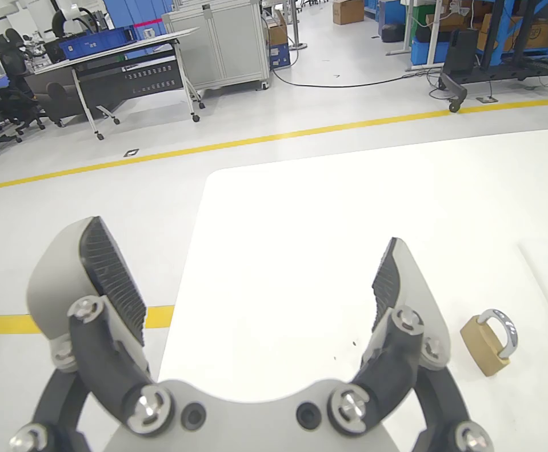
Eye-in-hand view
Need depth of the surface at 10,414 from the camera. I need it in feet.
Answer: 2.7
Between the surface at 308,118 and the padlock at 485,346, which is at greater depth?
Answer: surface at 308,118
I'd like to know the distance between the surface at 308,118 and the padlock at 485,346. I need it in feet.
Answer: 7.4
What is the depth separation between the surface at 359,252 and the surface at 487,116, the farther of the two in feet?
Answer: 5.0
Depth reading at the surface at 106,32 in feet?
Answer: 6.5
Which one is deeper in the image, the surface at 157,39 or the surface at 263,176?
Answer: surface at 157,39
